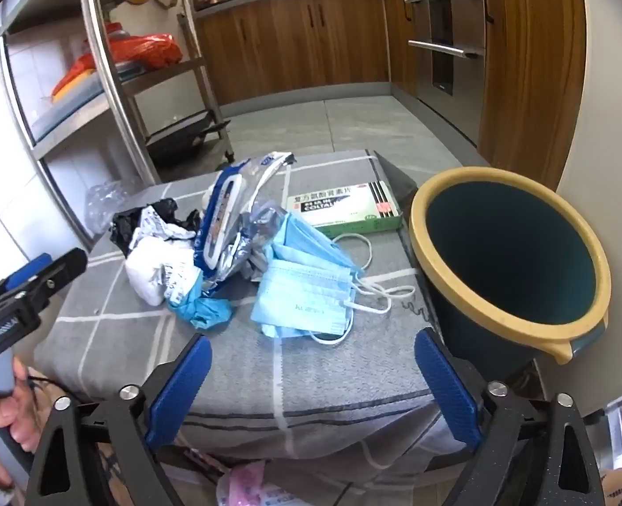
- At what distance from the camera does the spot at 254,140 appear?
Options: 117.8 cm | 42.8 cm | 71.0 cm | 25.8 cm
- 117.8 cm
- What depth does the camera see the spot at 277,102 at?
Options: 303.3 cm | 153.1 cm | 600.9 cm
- 153.1 cm
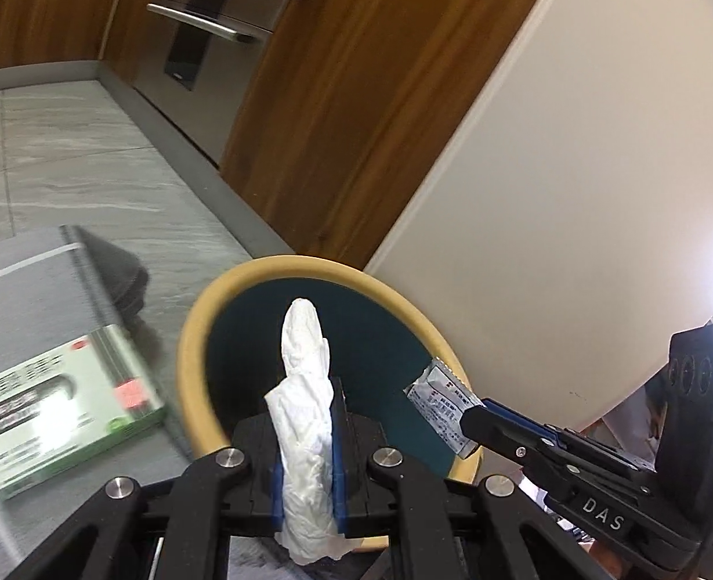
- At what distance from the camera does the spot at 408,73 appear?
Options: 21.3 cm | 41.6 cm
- 41.6 cm
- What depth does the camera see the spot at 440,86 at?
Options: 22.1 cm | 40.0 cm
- 40.0 cm
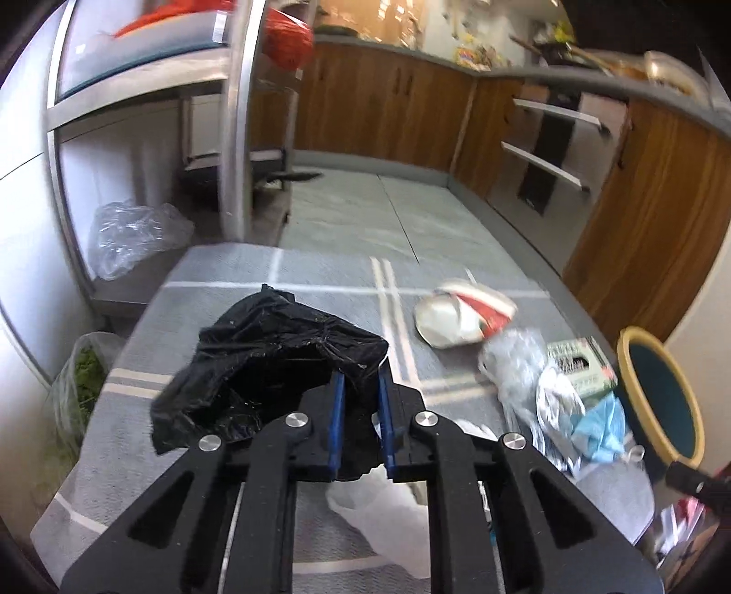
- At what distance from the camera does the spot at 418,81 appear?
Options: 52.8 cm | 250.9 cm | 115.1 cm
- 115.1 cm
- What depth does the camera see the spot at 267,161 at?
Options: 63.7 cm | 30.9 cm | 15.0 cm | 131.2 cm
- 63.7 cm
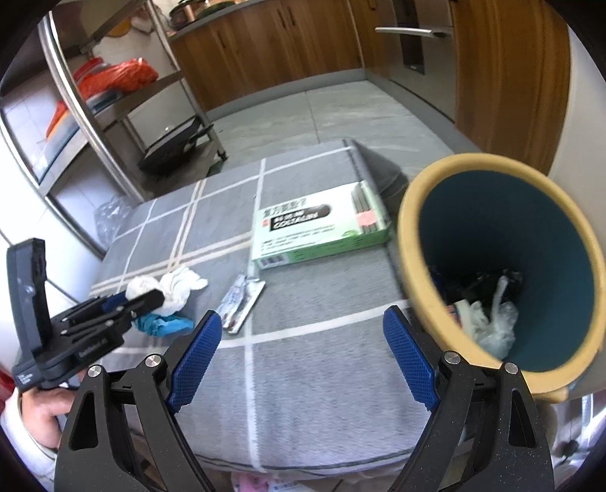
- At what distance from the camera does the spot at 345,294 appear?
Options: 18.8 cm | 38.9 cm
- 18.8 cm
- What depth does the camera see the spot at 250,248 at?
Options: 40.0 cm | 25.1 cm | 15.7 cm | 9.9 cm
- 25.1 cm
